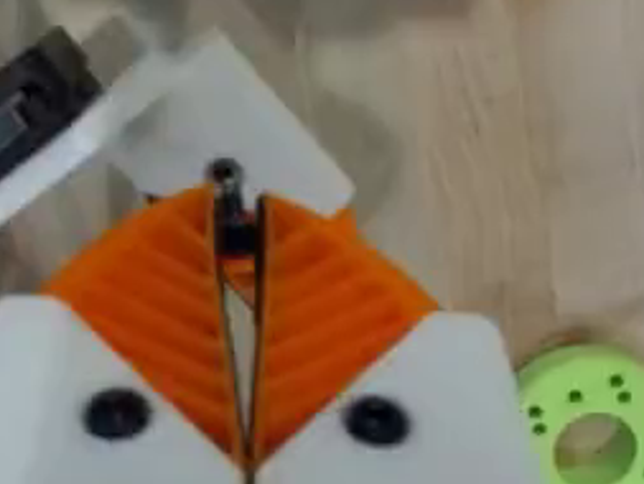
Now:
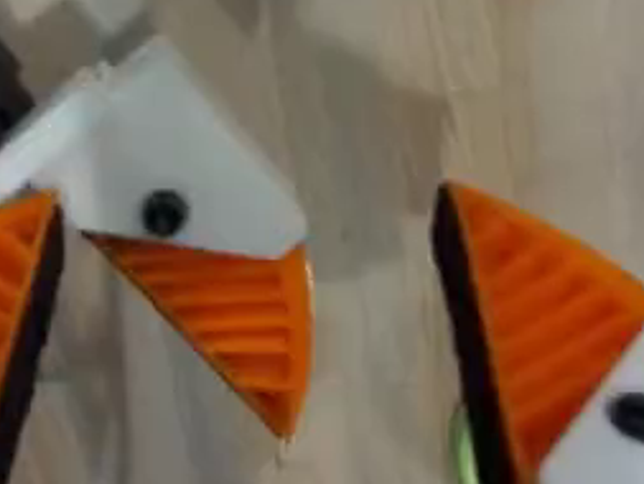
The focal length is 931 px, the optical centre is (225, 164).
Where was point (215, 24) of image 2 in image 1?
[252, 40]
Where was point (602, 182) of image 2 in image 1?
[622, 183]
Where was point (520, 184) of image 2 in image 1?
[544, 186]
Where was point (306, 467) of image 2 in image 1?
hidden
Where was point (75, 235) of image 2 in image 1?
hidden
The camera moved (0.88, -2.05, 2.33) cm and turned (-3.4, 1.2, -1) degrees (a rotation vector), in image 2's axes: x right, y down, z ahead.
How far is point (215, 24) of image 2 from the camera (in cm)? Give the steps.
In image 1: (252, 40)
Lens distortion: small
Without the rotation = (252, 40) rotated by (3.4, -1.2, 1) degrees = (235, -16)
Parallax in y = -16 − 24 = -40 px
Pixels from centre = -16 − 164 = -180 px
Depth = (focal length × move down − pixels from centre × move ahead) / parallax = (931 × (-2.05) − (-180) × 2.33) / (-40) = (-1908.55 − (-419.4)) / (-40) = -1489.15 / (-40) = 37.2 cm
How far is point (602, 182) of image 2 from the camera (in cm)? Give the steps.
In image 1: (622, 183)
Lens distortion: small
Without the rotation = (622, 183) rotated by (3.4, -1.2, 1) degrees = (599, 135)
Parallax in y = 135 − 182 = -47 px
Pixels from centre = 135 − 164 = -29 px
Depth = (focal length × move down − pixels from centre × move ahead) / parallax = (931 × (-2.05) − (-29) × 2.33) / (-47) = (-1908.55 − (-67.57)) / (-47) = -1840.98 / (-47) = 39.2 cm
